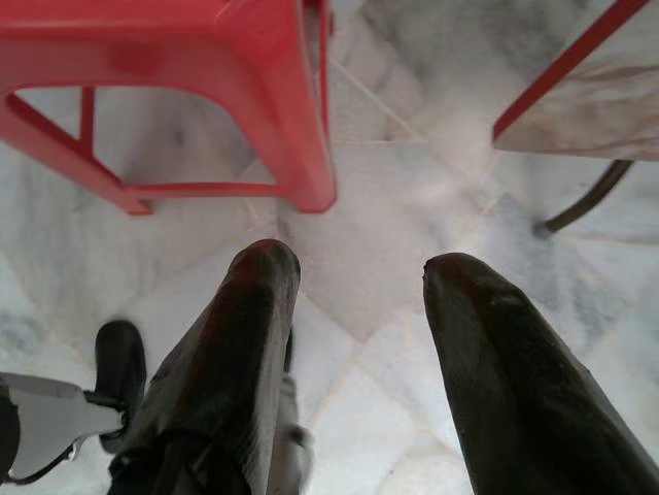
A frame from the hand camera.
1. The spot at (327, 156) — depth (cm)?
~52.7 cm
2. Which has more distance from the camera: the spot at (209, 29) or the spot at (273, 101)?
the spot at (273, 101)
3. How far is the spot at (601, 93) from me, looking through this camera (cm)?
~30.0 cm
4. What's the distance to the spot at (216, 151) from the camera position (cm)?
~65.2 cm
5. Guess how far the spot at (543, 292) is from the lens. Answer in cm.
~67.7 cm
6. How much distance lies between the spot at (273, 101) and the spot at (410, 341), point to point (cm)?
~46.4 cm
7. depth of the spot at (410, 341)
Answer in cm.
~65.3 cm
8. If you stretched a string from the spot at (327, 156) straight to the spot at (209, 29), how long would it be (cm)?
~31.2 cm
